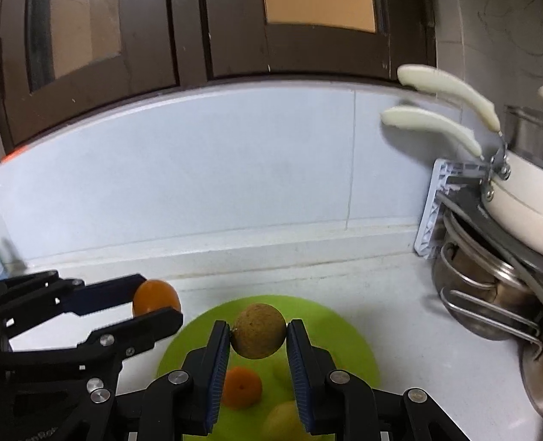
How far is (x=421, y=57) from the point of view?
1.026 feet

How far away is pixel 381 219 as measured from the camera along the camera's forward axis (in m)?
0.376

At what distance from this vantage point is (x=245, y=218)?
1.152 ft

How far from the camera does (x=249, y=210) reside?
346 millimetres

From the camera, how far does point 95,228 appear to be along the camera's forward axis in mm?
324

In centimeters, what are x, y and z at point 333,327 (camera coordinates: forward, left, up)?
(26.1, -6.9, -11.4)

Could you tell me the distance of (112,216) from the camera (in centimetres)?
32.0

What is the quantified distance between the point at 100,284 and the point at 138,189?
20.7 centimetres

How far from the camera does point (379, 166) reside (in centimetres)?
33.4

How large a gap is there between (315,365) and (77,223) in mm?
388

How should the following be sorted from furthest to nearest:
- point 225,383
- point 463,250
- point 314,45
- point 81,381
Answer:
point 314,45, point 463,250, point 225,383, point 81,381

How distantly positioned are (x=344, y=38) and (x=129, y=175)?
1.140 ft

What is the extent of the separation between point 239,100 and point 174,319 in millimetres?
241

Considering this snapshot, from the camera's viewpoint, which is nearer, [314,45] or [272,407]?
[272,407]

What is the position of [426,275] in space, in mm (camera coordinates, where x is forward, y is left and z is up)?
(346, -240, -76)

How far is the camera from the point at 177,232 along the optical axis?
348 mm

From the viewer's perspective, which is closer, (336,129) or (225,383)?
(225,383)

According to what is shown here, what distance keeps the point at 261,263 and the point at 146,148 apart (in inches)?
8.71

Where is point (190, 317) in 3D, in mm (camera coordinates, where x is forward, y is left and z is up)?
(302, 102, -120)

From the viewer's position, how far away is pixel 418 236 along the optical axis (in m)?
0.361

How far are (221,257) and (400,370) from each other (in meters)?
0.272

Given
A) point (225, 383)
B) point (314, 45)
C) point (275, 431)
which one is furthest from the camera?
point (314, 45)

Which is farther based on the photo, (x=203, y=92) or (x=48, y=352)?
(x=203, y=92)
